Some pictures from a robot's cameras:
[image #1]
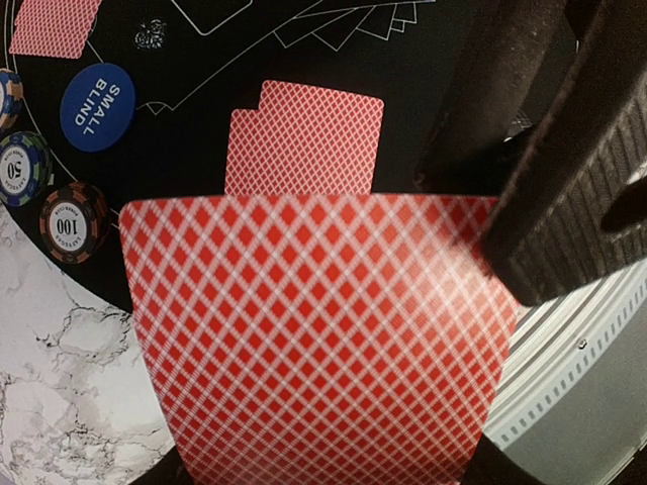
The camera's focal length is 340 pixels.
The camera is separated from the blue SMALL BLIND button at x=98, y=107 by fourteen centimetres.
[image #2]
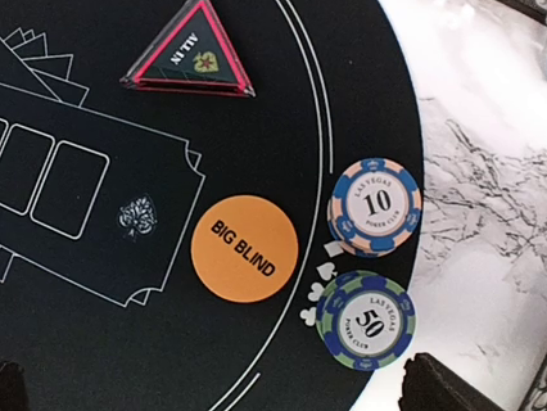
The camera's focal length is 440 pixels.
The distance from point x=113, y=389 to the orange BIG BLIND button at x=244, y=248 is ten centimetres.
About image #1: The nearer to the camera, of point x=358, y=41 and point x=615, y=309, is point x=358, y=41.
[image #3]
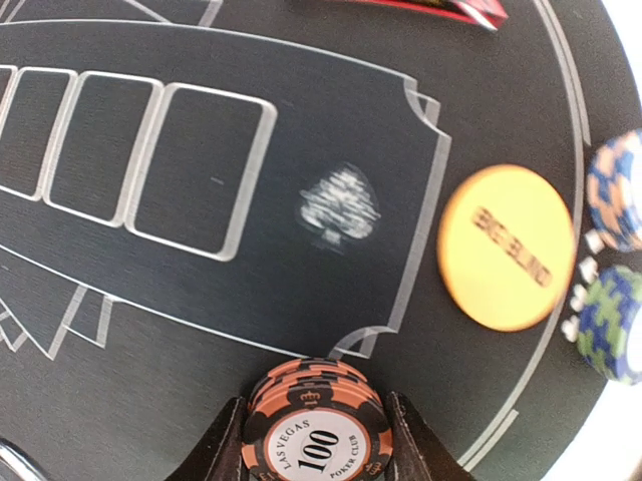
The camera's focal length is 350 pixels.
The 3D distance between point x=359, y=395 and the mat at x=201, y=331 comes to five centimetres.
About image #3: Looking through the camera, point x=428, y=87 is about nine centimetres away.
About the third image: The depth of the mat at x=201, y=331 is nine centimetres.
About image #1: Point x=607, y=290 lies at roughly twenty-three centimetres from the camera.
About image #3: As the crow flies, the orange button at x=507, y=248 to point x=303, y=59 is eight centimetres.
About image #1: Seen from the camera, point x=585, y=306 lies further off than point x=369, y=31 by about eight centimetres.
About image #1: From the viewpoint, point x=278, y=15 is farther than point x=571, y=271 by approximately eleven centimetres.
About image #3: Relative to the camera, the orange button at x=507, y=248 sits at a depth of nine centimetres.
